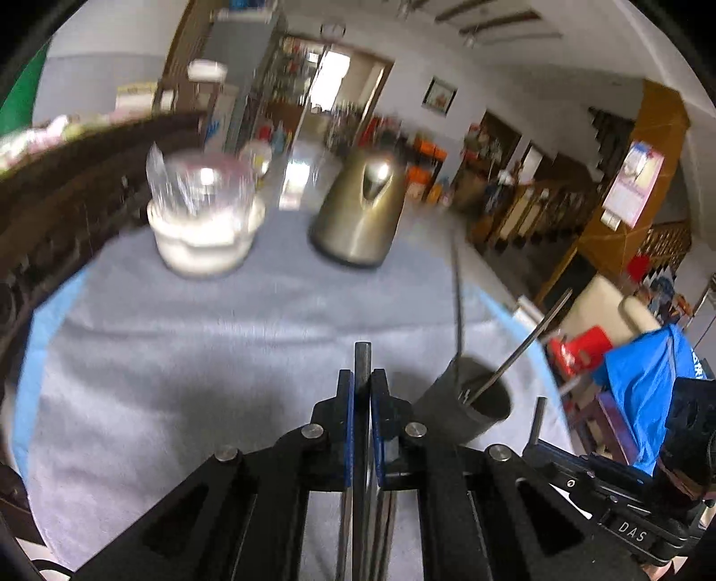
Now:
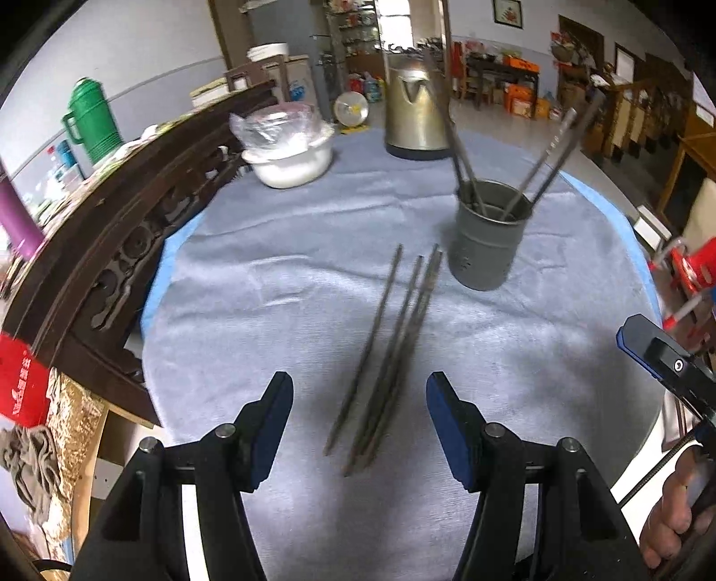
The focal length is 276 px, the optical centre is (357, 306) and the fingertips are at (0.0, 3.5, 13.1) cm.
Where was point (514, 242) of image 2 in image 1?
[480, 429]
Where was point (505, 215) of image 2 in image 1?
[474, 397]
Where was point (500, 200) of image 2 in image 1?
[472, 378]
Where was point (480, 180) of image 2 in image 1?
[464, 355]
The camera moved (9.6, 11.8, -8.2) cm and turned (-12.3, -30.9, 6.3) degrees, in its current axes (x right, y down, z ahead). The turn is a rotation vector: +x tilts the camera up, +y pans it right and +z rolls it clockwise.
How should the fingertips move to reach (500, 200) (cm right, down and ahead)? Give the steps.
Match in image 1: (472, 378)
Lens distortion: large, but it mostly cancels out here
Without the rotation = (472, 378) rotated by (12.3, 30.9, -6.3) degrees = (728, 307)
Parallax in x = 728 - 500 = 228 px
Pixels from centre = 728 - 357 = 371 px
Depth = (focal length * move right - pixels from centre * move ahead) / parallax = (276 * 9.6 - 371 * (-8.2)) / 228 = (2649.6 - (-3042.2)) / 228 = 5691.8 / 228 = 25.0 cm
Right of the camera ≈ 15.4 cm
Down from the camera ≈ -11.4 cm
Offset = (right, down, depth) - fingertips = (15.4, -11.4, 25.0) - (0.0, 3.5, 13.1) = (15.4, -14.9, 11.9) cm
Between the fingers? no
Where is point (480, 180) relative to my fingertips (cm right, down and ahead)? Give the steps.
Match in image 1: (464, 355)
Lens distortion: large, but it mostly cancels out here
Without the rotation = (464, 355) rotated by (12.3, 30.9, -6.3) degrees = (712, 274)
Parallax in x = 712 - 480 = 232 px
Pixels from centre = 712 - 357 = 355 px
Depth = (focal length * move right - pixels from centre * move ahead) / parallax = (276 * 9.6 - 355 * (-8.2)) / 232 = (2649.6 - (-2911)) / 232 = 5560.6 / 232 = 24.0 cm
Right of the camera ≈ 12.7 cm
Down from the camera ≈ -13.0 cm
Offset = (right, down, depth) - fingertips = (12.7, -13.0, 24.0) - (0.0, 3.5, 13.1) = (12.7, -16.5, 10.9) cm
Between the fingers? no
